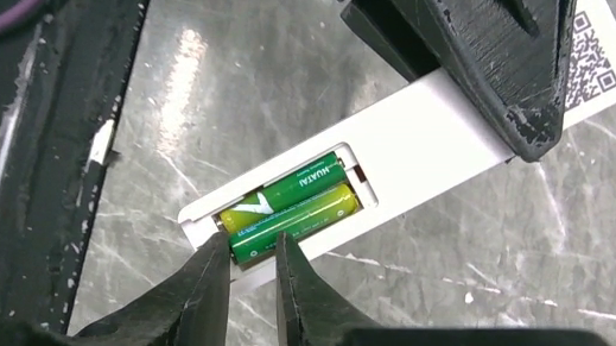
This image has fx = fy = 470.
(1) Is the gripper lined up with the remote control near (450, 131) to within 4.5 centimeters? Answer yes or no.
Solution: no
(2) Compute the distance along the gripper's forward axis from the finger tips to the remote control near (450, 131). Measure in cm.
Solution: 2.3 centimeters
